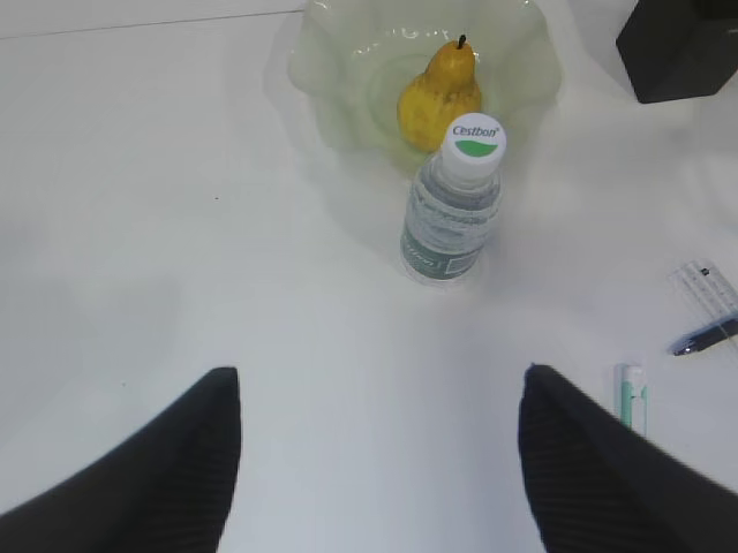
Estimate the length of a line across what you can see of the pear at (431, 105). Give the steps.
Physical size ≈ 7.7 cm
Endpoints: (401, 133), (476, 64)
Size in the image = √((476 − 401)² + (133 − 64)²) = 102 px
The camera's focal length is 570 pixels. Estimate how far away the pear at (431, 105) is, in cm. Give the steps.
Depth = focal length × physical size / size in the image = 570 × 7.7 / 102 = 43.0 cm
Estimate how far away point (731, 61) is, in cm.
46.3
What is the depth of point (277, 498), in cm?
39.4
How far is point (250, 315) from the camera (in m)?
0.44
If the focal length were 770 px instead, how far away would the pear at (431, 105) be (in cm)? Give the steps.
Depth = focal length × physical size / size in the image = 770 × 7.7 / 102 = 58.1 cm
